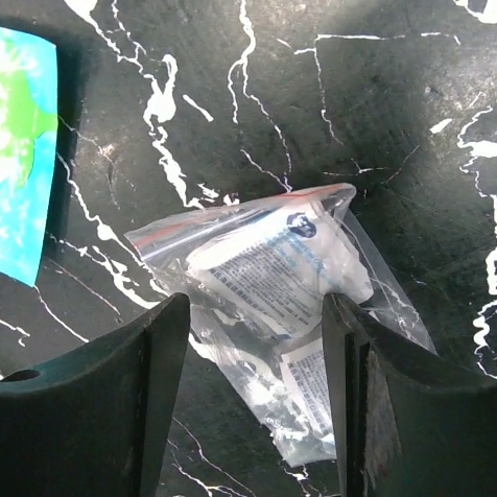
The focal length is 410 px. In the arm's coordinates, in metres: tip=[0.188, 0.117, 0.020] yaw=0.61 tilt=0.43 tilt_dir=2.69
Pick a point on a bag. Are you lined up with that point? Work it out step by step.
Bag: pixel (257, 263)
Spot straight below the gripper: (255, 300)
Offset right in the image ≈ 0.001 m
Offset up in the image ≈ 0.017 m
Image right, in the arm's axes = (cos(yaw), sin(yaw)) = (cos(0.61), sin(0.61)) = (0.820, 0.573)
Image up, in the arm's axes = (-sin(yaw), cos(yaw)) = (-0.573, 0.820)
Move = offset right × image right + offset up × image up = 0.001 × (0.820, 0.573) + 0.017 × (-0.573, 0.820) = (-0.009, 0.015) m
Goal = tip + move = (0.188, 0.117) + (-0.009, 0.015) = (0.179, 0.132) m
Distance to move = √((-0.009)² + 0.015²) = 0.017 m
Lined up (within 0.02 m)? 0.017 < 0.02, so yes
